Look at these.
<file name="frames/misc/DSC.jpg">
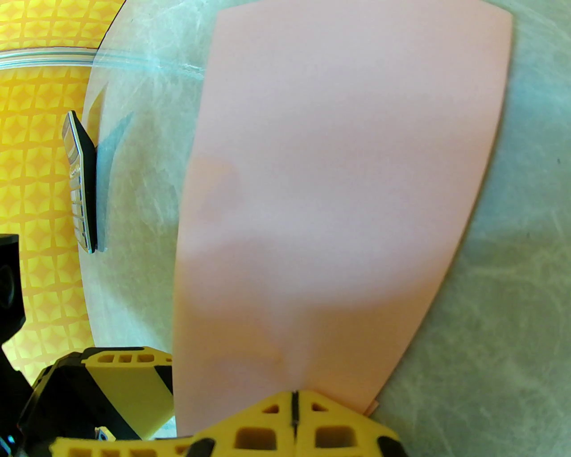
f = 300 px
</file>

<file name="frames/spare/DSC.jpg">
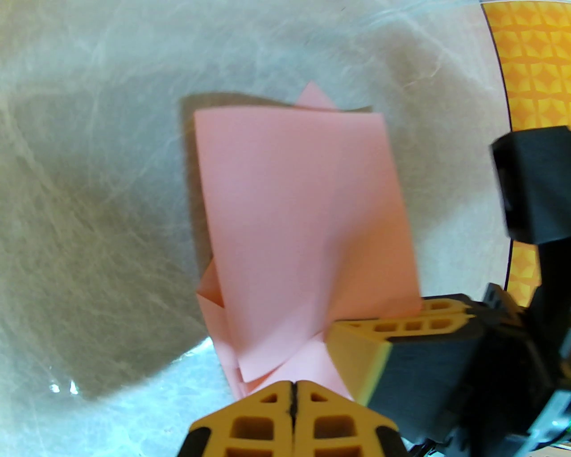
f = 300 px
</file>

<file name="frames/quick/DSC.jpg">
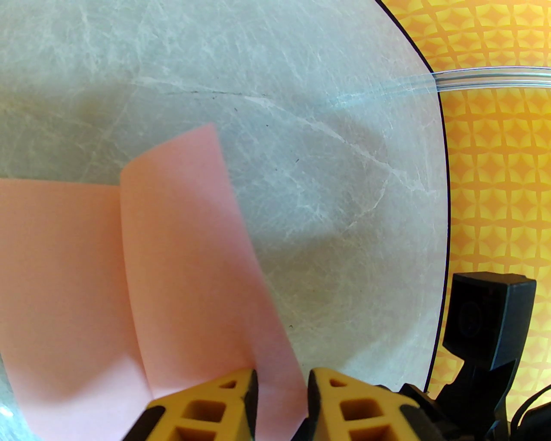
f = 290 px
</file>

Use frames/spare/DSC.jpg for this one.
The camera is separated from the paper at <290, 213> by 117 mm.
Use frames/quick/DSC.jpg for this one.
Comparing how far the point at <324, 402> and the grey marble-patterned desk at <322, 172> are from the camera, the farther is the grey marble-patterned desk at <322, 172>.
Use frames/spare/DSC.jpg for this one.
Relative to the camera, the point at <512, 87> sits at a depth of 378 mm.
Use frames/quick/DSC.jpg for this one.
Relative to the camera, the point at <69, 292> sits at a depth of 79 mm.
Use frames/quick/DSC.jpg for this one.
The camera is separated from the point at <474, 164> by 474 mm.
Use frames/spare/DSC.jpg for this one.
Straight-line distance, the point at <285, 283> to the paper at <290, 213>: 28 mm.
